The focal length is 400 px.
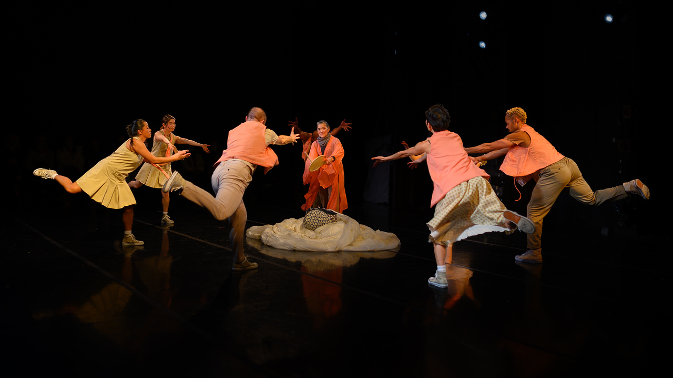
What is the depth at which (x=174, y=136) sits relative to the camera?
18.5 feet

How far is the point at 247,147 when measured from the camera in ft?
10.6

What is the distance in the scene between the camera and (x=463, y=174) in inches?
114

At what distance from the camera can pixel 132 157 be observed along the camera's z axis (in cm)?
427

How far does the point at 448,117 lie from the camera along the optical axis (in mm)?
2957

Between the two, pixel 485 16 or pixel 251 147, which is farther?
pixel 485 16

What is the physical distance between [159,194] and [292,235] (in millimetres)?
6388

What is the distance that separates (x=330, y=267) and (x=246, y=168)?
45.4 inches

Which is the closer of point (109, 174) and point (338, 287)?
point (338, 287)

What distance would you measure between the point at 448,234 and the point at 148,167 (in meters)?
4.52

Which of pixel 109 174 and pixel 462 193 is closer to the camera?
pixel 462 193

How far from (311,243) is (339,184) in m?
1.31

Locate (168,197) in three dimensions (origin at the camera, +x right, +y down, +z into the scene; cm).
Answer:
(-239, 12, 564)

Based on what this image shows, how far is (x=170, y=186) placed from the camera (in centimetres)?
256

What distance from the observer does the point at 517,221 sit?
2734 millimetres

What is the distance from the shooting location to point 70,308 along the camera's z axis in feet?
7.89

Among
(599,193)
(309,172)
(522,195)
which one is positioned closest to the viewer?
(599,193)

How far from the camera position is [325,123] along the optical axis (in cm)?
513

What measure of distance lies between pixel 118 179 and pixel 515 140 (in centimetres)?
408

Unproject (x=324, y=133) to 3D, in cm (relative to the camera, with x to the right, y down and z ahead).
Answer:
(-15, -72, 518)

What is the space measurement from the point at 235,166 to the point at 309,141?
2.41m

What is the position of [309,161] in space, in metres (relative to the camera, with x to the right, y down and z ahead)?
(-0.37, -0.37, 5.39)

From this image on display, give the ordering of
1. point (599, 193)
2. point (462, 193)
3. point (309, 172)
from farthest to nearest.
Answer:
point (309, 172)
point (599, 193)
point (462, 193)
